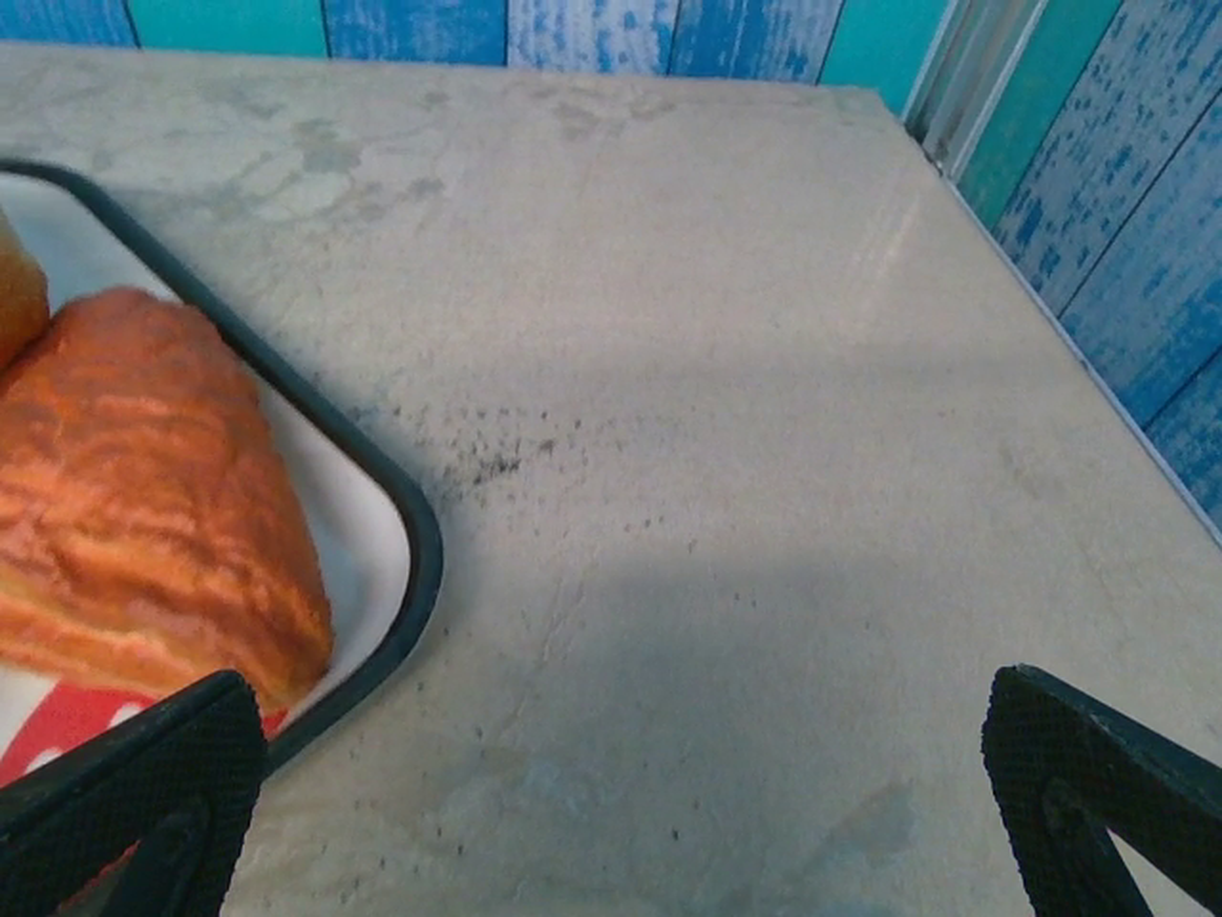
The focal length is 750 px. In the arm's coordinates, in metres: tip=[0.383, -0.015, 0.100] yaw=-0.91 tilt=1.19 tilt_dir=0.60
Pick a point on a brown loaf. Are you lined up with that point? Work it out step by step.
Brown loaf: at (159, 558)
Spot straight below the gripper: (568, 869)
Offset right in the picture ≈ -0.092 m
Offset up in the picture ≈ 0.048 m
Picture right, in the arm's axes = (cos(yaw), sin(yaw)) = (cos(-0.91), sin(-0.91)) = (0.614, -0.790)
Picture up, in the arm's axes = (-sin(yaw), cos(yaw)) = (0.790, 0.614)
Move = offset right * picture right + offset up * picture up = -0.092 * (0.614, -0.790) + 0.048 * (0.790, 0.614) = (-0.019, 0.102) m
Target = tip + move = (0.383, -0.015) + (-0.019, 0.102) = (0.364, 0.087) m
Distance to move = sqrt((-0.019)^2 + 0.102^2) = 0.104 m
Lined up (within 0.02 m)? 0.104 >= 0.02, so no
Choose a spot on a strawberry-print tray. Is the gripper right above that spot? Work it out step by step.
Strawberry-print tray: at (375, 533)
Spot straight below the gripper: (568, 869)
Offset right in the picture ≈ -0.056 m
Offset up in the picture ≈ 0.076 m
Picture right, in the arm's axes = (cos(yaw), sin(yaw)) = (cos(-0.91), sin(-0.91)) = (0.614, -0.790)
Picture up, in the arm's axes = (-sin(yaw), cos(yaw)) = (0.790, 0.614)
Move = offset right * picture right + offset up * picture up = -0.056 * (0.614, -0.790) + 0.076 * (0.790, 0.614) = (0.026, 0.091) m
Target = tip + move = (0.383, -0.015) + (0.026, 0.091) = (0.409, 0.076) m
Distance to move = sqrt(0.026^2 + 0.091^2) = 0.095 m
Lined up (within 0.02 m)? 0.095 >= 0.02, so no
